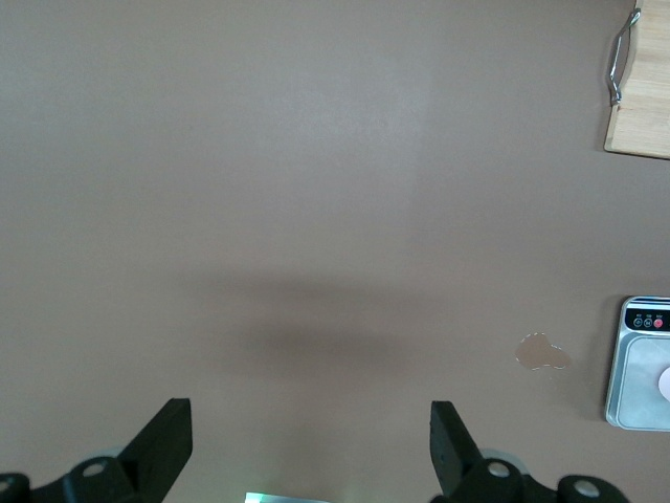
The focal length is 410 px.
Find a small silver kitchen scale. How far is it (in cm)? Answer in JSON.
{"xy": [639, 393], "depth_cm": 58.0}
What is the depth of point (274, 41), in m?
0.534
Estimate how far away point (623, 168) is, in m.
0.560
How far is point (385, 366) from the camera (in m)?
0.614
